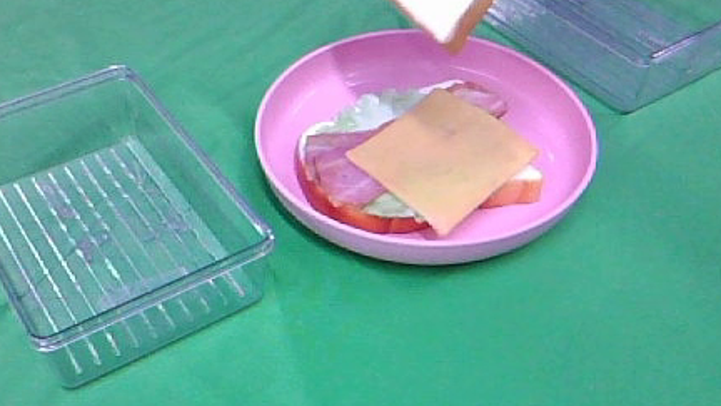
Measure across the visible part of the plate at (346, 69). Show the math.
True span ≈ 20.9 cm
Edge pixels: (256, 147), (596, 147)
Span in the image = 596 - 256 = 340 px
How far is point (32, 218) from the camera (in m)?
0.52
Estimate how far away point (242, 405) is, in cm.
42.4
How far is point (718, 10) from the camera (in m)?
0.61
